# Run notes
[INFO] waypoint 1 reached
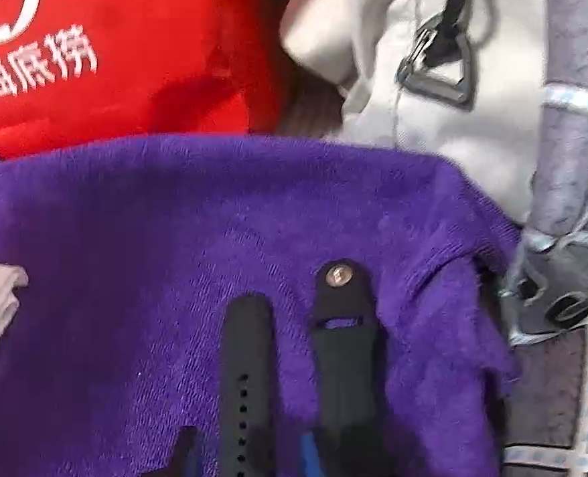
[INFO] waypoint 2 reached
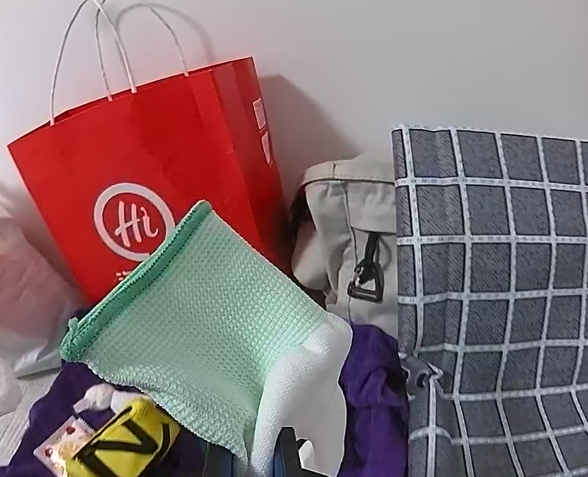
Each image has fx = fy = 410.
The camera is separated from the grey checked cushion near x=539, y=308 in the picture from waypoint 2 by 28.8 centimetres.
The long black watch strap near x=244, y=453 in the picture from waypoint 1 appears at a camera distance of 13.1 centimetres.
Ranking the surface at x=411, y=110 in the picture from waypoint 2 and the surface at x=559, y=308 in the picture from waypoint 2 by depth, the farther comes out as the surface at x=411, y=110 in the picture from waypoint 2.
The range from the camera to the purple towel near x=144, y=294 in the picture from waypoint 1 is 17.8 centimetres.
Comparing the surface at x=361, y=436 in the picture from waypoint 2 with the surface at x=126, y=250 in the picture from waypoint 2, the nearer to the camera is the surface at x=361, y=436 in the picture from waypoint 2.
